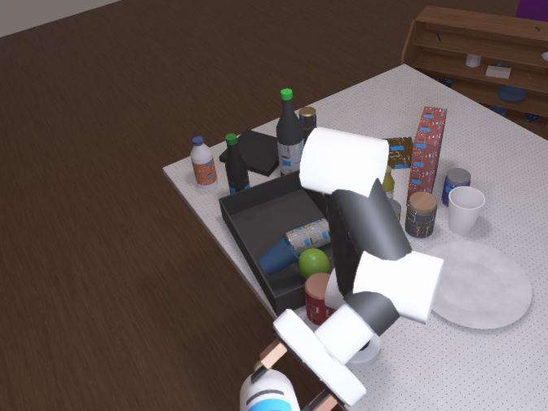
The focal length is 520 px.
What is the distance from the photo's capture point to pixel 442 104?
1796mm

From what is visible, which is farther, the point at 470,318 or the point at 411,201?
the point at 411,201

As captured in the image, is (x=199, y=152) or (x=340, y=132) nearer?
(x=340, y=132)

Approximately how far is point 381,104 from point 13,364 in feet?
6.148

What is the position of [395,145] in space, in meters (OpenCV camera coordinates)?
(0.381, -0.188, 1.627)

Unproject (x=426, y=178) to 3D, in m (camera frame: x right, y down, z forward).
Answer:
(0.398, -0.072, 1.363)

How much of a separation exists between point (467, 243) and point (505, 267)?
10.4 centimetres

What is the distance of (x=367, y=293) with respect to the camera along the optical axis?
66.8 centimetres

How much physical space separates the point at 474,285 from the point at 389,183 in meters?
0.326

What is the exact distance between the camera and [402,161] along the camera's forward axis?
1.567 m

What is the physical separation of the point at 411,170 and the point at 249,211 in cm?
46.2

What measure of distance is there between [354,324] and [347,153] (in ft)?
0.721

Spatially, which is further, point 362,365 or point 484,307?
point 484,307

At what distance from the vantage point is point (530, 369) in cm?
107.8

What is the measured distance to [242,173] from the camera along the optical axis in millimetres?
1429

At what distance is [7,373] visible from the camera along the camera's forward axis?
2.199m

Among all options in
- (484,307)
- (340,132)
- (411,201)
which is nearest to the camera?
(340,132)

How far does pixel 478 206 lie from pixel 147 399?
58.11 inches

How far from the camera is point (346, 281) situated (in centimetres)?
91.8

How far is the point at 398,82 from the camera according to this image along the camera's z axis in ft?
6.312

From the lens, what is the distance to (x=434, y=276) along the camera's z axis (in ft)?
2.108

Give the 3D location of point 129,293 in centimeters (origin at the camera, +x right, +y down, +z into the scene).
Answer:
(-69.0, 41.7, 245.8)

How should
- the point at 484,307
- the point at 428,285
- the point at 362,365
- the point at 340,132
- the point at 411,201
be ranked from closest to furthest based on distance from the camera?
the point at 428,285, the point at 340,132, the point at 362,365, the point at 484,307, the point at 411,201
